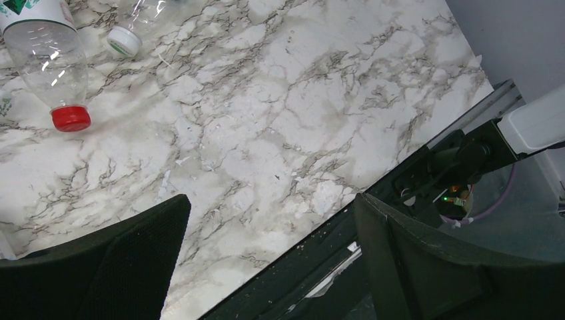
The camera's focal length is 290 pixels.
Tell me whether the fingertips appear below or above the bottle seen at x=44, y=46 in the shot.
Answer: In the shot, the fingertips are below the bottle seen at x=44, y=46.
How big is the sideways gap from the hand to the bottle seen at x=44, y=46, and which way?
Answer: Around 9.2 inches left.
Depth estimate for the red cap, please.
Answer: Approximately 11.5 inches.
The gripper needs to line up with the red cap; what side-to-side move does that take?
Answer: Maybe 8.2 inches left.
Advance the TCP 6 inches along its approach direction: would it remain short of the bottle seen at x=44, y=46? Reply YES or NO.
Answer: YES
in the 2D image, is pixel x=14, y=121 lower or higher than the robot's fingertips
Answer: Pixel x=14, y=121 is higher in the 2D image.
